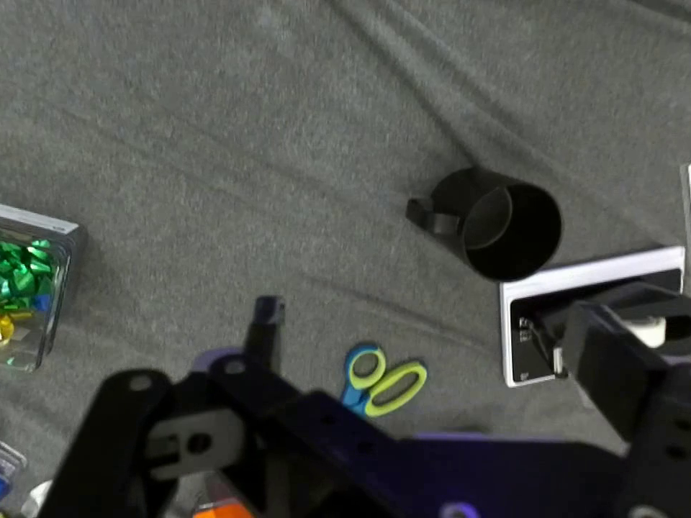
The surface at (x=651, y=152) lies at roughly 52.1 cm from the camera.
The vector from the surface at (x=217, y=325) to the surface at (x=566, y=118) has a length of 38.1 cm.
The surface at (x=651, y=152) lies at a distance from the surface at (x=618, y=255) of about 10.4 cm.
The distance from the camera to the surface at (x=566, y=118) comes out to 49.8 cm.
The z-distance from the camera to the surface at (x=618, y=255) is 54.8 cm.
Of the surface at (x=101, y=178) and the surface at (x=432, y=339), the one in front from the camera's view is the surface at (x=101, y=178).
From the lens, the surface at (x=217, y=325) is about 50.2 cm away.
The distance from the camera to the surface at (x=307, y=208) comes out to 48.2 cm.
